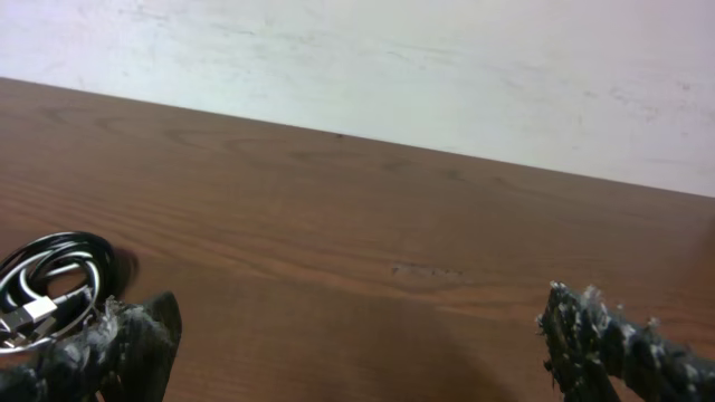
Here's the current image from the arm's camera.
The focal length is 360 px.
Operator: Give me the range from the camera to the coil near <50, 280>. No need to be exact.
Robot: approx. 28 centimetres
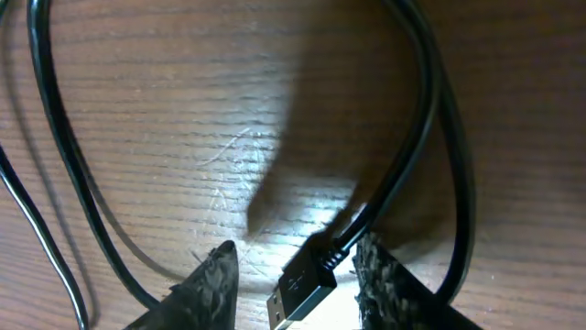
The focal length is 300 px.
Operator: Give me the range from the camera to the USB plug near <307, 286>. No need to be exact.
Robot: approx. 9 centimetres
